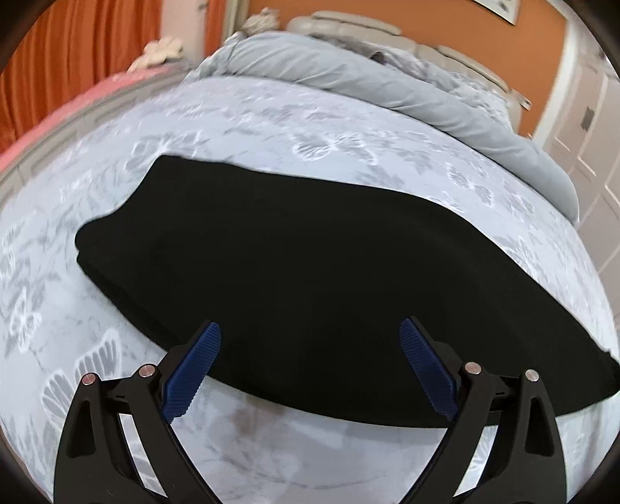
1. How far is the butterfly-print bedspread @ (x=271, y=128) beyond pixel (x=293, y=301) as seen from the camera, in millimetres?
Around 216 mm, I think.
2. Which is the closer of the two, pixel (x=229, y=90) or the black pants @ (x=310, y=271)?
The nearer one is the black pants @ (x=310, y=271).
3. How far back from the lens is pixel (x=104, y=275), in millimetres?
About 148 mm from the camera.
